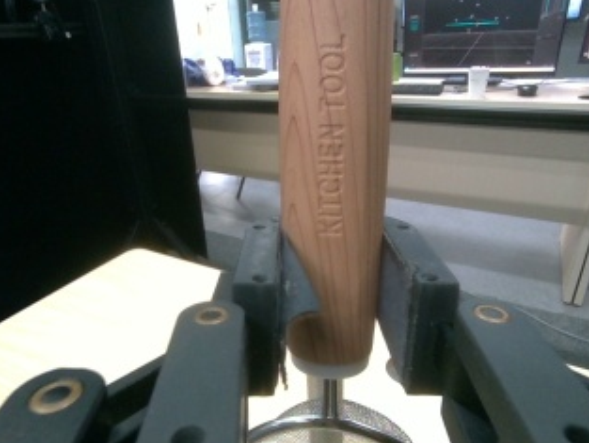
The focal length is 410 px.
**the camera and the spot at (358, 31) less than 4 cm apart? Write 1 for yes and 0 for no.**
0

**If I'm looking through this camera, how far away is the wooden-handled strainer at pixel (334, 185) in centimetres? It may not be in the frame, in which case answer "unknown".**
Around 8.5 cm

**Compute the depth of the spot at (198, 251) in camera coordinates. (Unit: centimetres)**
Around 160.6 cm

